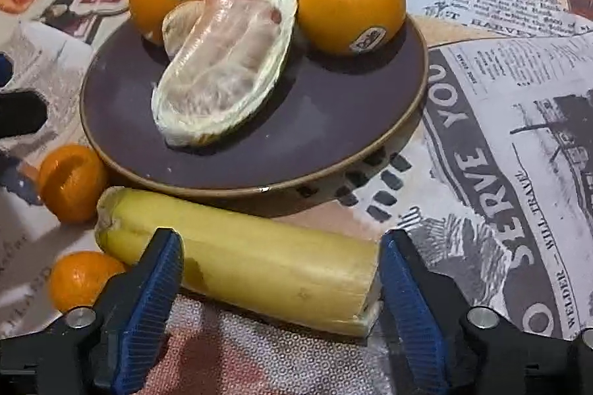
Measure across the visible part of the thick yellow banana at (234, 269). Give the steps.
True size ≈ 3.2 cm
Edge pixels: (227, 303), (247, 214)
Apparent size = √((247 - 227)² + (303 - 214)²) = 91 px
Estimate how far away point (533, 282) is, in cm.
13.4
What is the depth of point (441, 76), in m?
0.208
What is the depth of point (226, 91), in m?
0.191
